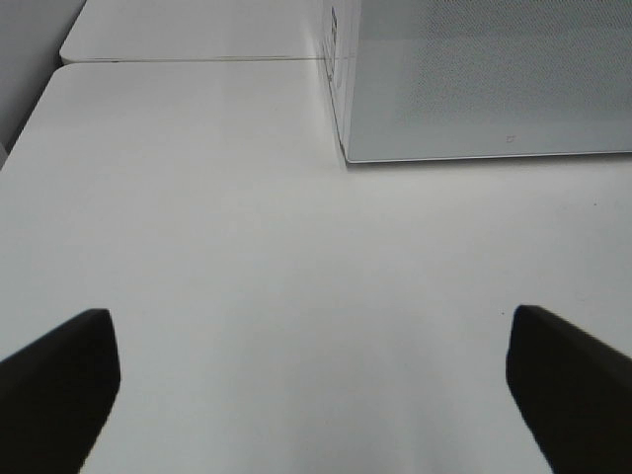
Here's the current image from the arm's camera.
Question: Next, the distance between pixel (325, 238) and pixel (577, 310).
(a) 0.108 m
(b) 0.222 m
Answer: (b) 0.222 m

Question: Next, the distance between pixel (227, 442) and pixel (95, 50).
(a) 1.100 m
(b) 3.667 m
(c) 2.008 m
(d) 0.602 m
Answer: (d) 0.602 m

Question: Next, the distance between pixel (500, 199) and pixel (172, 411).
(a) 0.669 m
(b) 1.237 m
(c) 0.362 m
Answer: (c) 0.362 m

